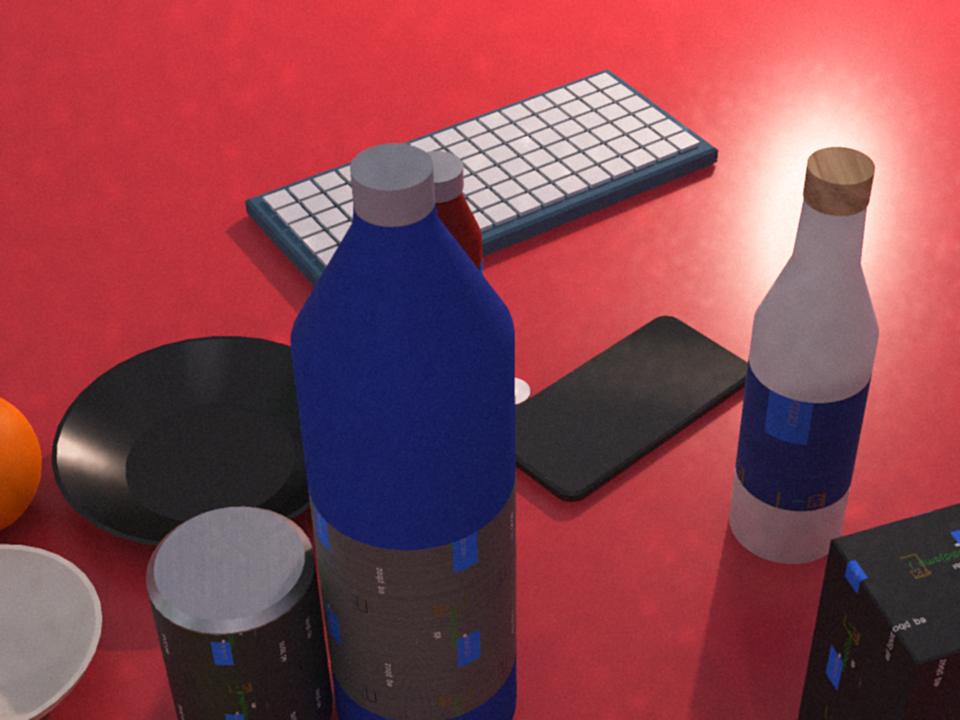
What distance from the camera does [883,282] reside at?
1.018 meters

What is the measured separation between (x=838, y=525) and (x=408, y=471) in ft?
1.022

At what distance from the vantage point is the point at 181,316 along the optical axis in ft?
3.298

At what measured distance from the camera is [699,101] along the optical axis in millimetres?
1183

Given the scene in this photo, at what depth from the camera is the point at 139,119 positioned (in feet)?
3.866

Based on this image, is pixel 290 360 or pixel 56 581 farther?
pixel 290 360

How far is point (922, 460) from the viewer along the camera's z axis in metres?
0.898

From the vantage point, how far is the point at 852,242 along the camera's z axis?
0.724 m

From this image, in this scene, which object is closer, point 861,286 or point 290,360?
point 861,286

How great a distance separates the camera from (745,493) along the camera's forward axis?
83.0 cm

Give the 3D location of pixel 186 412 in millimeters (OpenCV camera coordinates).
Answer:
(-171, 31, 932)

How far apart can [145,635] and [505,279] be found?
34.2 centimetres

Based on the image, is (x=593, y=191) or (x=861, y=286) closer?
(x=861, y=286)

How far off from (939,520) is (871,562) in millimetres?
35

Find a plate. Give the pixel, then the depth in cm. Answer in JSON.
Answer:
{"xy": [184, 437], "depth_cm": 91.7}

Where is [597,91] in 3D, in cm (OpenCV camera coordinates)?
(8.6, -19.6, 116.9)

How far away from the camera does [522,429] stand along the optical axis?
91.0 centimetres

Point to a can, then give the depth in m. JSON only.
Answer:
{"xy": [240, 618], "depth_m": 0.679}

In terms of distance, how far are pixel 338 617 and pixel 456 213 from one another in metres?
0.258
